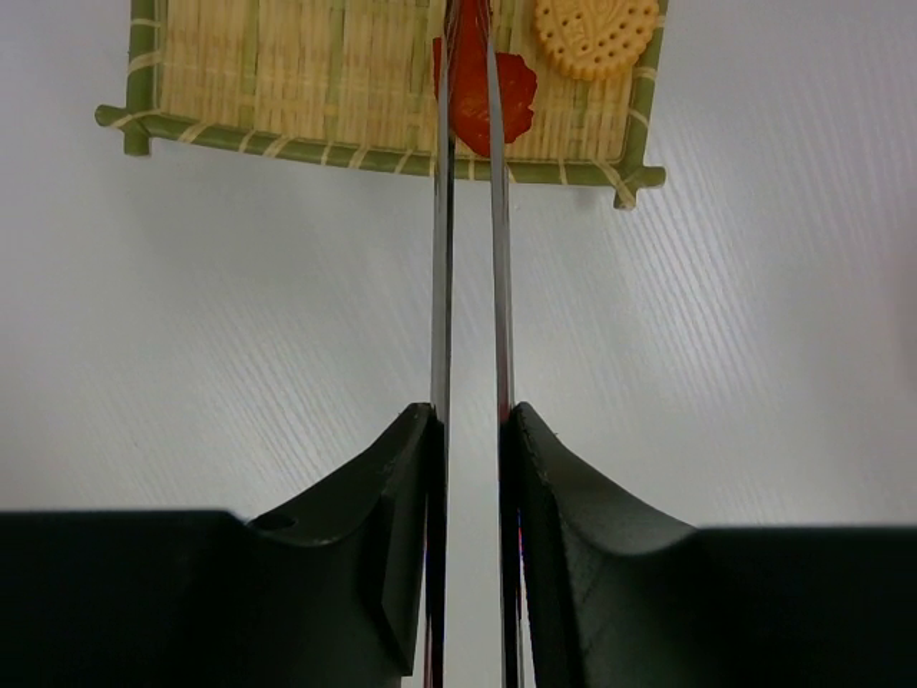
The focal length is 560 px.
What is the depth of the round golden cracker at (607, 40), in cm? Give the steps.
True span ≈ 4.3 cm
Opposite edges: (538, 40), (649, 40)
Span in pixels = 649 − 538 = 111 px
Depth = focal length × true span / span in pixels = 560 × 4.3 / 111 = 21.7 cm
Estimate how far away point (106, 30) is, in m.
0.23
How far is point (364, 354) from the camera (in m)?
0.27
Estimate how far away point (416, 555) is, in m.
0.11
